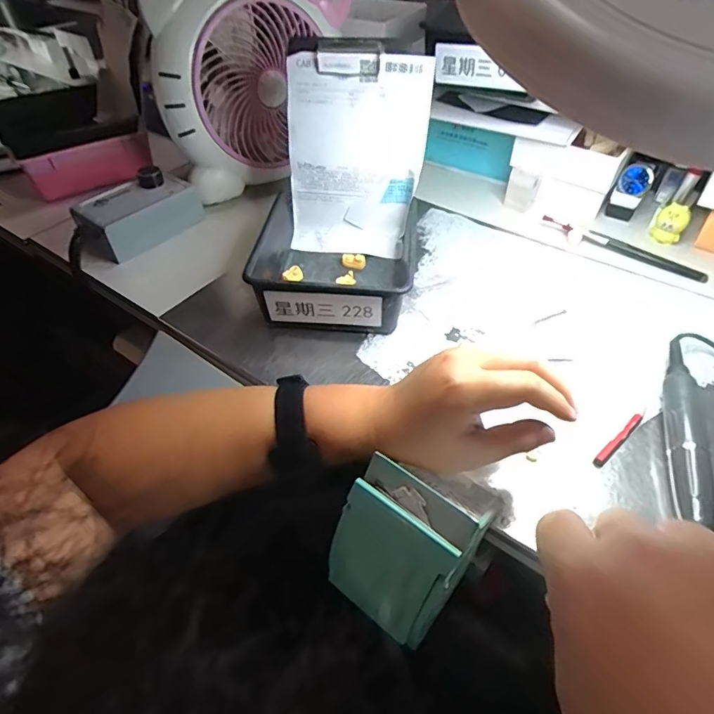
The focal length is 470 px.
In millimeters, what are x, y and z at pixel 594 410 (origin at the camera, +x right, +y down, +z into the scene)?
(203, 45, 404)

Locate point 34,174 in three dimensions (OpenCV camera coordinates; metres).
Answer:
(-0.395, -0.223, 0.580)

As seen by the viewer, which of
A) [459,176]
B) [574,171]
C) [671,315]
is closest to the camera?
[671,315]

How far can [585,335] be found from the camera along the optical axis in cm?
47.7

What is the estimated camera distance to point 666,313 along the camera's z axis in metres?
0.499

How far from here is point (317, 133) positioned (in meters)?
0.517

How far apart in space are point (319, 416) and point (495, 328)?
9.08 inches

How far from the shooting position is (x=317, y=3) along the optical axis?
1.986 feet

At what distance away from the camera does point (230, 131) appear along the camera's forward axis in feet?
1.999

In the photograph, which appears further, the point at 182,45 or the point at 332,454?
the point at 182,45

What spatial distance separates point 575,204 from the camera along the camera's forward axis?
2.076 ft

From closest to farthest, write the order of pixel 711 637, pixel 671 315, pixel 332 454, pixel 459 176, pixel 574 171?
1. pixel 711 637
2. pixel 332 454
3. pixel 671 315
4. pixel 574 171
5. pixel 459 176

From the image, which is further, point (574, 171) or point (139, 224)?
point (574, 171)

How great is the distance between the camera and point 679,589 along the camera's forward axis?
15.0 centimetres

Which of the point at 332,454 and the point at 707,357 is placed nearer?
the point at 332,454

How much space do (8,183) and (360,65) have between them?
1.560 ft

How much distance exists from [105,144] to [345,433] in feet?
1.756

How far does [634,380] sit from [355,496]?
11.64 inches

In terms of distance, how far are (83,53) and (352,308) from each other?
36.81 inches

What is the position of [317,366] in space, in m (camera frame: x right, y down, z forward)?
(-0.038, 0.009, 0.456)

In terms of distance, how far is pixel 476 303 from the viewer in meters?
0.515

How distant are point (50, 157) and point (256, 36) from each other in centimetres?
30.3

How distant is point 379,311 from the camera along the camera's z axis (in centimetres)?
45.2
